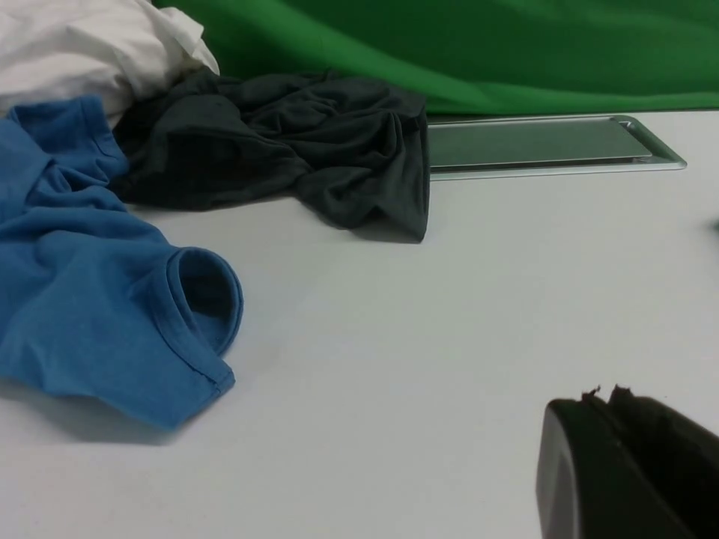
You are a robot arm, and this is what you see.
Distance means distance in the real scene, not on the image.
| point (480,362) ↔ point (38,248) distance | 9.9in. |
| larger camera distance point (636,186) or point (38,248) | Point (636,186). |
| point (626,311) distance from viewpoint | 15.8in. |
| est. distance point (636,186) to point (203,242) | 13.3in. |
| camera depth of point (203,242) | 18.7in. |
